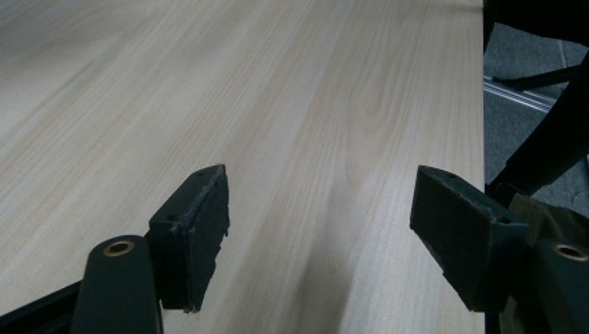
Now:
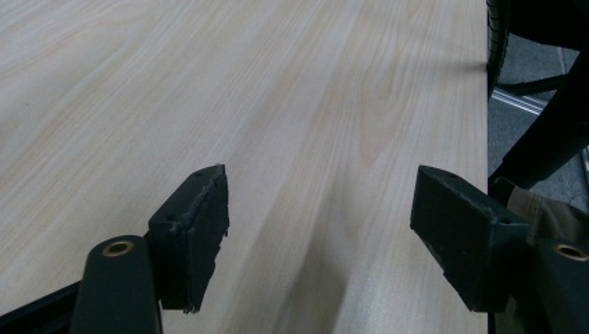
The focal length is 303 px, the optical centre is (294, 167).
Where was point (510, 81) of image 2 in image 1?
[510, 76]
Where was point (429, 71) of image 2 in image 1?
[422, 82]
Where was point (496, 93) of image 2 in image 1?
[496, 89]
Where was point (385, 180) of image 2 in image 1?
[373, 206]
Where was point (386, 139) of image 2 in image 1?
[375, 160]
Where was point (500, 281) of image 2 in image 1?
on the gripper
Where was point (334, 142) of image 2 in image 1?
[318, 165]
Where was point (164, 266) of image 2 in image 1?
on the gripper
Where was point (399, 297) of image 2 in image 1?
out of view
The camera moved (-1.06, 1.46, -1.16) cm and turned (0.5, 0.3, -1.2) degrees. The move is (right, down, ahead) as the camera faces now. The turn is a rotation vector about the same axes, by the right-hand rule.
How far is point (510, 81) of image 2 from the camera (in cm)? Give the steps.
Same point in image 1: (510, 76)
Lens distortion: small
Without the rotation = (510, 76) rotated by (-0.5, -0.3, 1.2) degrees = (509, 84)
Shift in y = 84 - 81 = 3 px, too small to triangulate
Depth by eye ≈ 126.2 cm
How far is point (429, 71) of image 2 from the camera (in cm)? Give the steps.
Same point in image 1: (422, 82)
Lens distortion: small
Without the rotation = (422, 82) rotated by (-0.5, -0.3, 1.2) degrees = (422, 88)
Shift in y = 88 - 71 = 17 px
Pixels from centre = 88 - 167 = -79 px
Depth = (focal length · move down - pixels from centre · move ahead) / shift = (303 · 1.46 - (-79) · (-1.16)) / 17 = (442.38 - 91.64) / 17 = 350.74 / 17 = 20.6 cm
